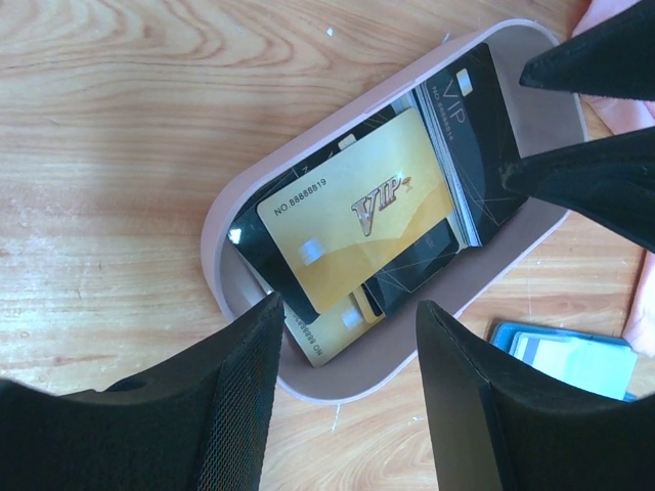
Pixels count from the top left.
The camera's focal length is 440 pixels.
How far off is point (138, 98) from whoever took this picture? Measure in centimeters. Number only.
17.0
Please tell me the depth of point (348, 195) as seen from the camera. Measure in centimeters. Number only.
18.4
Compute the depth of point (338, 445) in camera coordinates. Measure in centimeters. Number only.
23.6
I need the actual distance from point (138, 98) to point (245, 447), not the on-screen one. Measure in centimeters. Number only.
13.4
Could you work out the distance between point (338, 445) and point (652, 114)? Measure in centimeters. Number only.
27.4
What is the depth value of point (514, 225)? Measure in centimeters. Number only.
22.9
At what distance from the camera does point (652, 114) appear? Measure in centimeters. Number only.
26.1
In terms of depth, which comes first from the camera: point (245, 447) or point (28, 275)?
point (245, 447)
